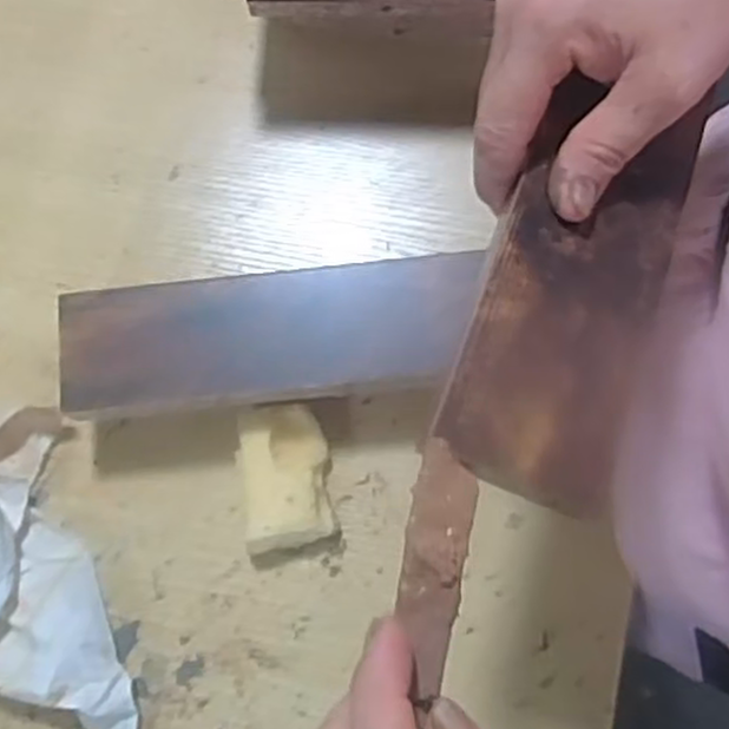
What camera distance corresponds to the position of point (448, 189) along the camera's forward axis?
0.516m

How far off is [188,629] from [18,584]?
0.296 feet

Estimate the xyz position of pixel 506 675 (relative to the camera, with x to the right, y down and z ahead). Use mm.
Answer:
(74, 159, 469)

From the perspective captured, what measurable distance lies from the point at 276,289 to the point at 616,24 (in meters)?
0.224

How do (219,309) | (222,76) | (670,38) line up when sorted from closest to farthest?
(670,38) < (219,309) < (222,76)

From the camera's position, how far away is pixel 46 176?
0.533 meters

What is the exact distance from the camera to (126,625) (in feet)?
1.580

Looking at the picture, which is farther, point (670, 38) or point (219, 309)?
point (219, 309)

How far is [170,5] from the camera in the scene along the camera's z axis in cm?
54.7

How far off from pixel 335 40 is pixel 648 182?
29.0 centimetres

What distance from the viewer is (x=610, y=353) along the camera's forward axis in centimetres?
29.4

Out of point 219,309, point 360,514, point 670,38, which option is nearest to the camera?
point 670,38

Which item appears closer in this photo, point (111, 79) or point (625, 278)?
point (625, 278)

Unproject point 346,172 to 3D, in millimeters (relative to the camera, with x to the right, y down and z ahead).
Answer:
(-10, -114, 522)

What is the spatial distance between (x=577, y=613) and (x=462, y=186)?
0.805 feet

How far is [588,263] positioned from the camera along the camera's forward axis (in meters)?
0.301

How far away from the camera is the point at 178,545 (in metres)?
0.490

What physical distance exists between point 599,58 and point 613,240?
6.1 centimetres

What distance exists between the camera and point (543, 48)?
282 millimetres

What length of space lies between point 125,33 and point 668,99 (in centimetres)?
38.0

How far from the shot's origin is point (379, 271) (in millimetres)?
448

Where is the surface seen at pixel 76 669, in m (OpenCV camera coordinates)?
(-0.141, 0.149, 0.456)

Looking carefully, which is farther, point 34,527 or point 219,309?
point 34,527
